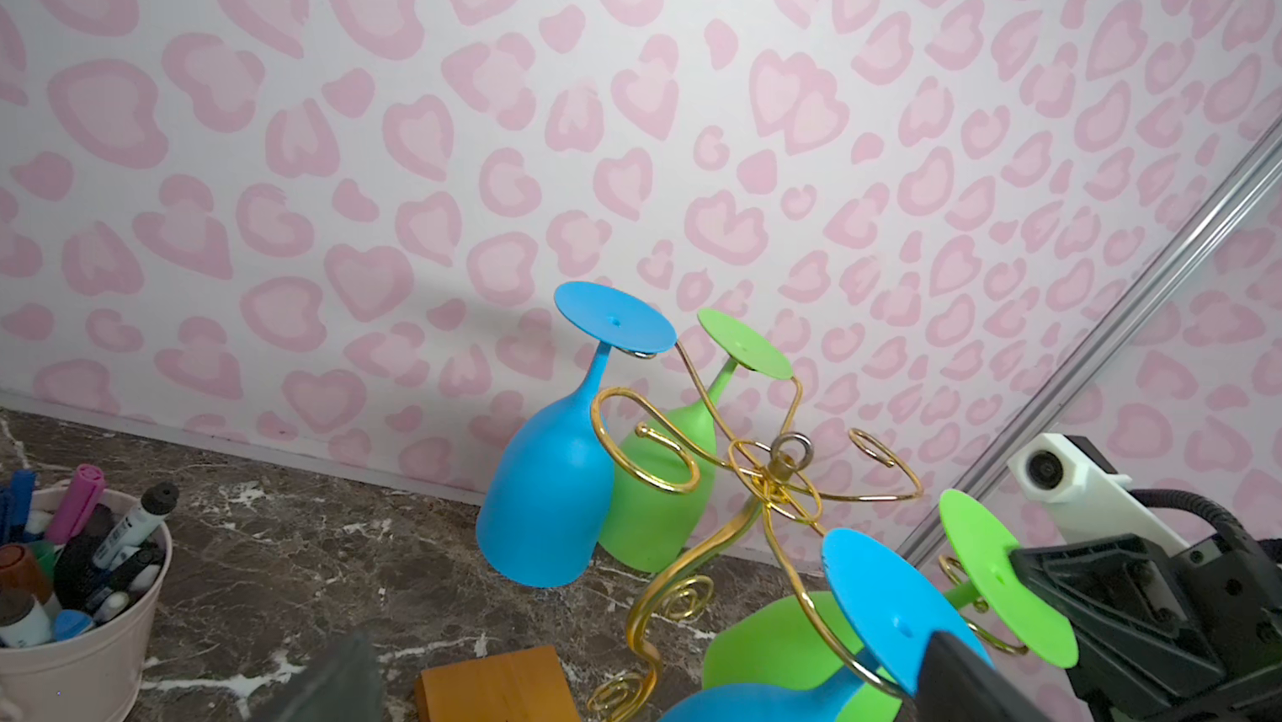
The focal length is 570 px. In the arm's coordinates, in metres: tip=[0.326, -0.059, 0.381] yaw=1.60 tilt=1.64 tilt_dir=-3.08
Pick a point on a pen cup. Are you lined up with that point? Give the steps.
Pen cup: pixel (15, 713)
Going straight down, the gripper lands: below the image
Gap right in the image ~ -0.180 m
Gap up in the image ~ 0.118 m
Image right, in the arm's axes = (cos(yaw), sin(yaw)) = (cos(1.60), sin(1.60)) = (-0.029, 1.000)
Image up, in the arm's axes = (-sin(yaw), cos(yaw)) = (-1.000, -0.029)
Move = gap right * image right + gap up * image up = -0.180 * (-0.029, 1.000) + 0.118 * (-1.000, -0.029) = (-0.113, -0.183) m
New position = tip + move = (0.326, -0.059) + (-0.113, -0.183) = (0.213, -0.242) m
Distance to move = sqrt((-0.113)**2 + (-0.183)**2) = 0.215 m
Lined up (within 0.02 m)? 0.215 >= 0.02, so no
